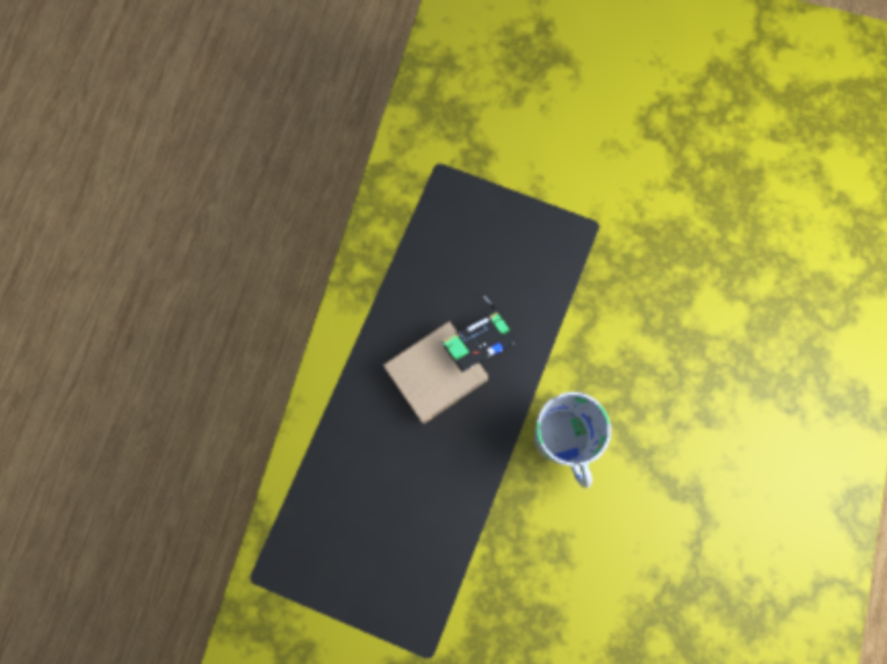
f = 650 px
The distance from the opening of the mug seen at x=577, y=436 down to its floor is 3.6 in.
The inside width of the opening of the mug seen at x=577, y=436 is 3.3 in.
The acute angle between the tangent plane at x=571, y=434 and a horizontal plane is 0°.
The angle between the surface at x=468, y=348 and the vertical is 66°.
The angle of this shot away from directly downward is 15°.
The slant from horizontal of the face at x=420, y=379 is 0°.
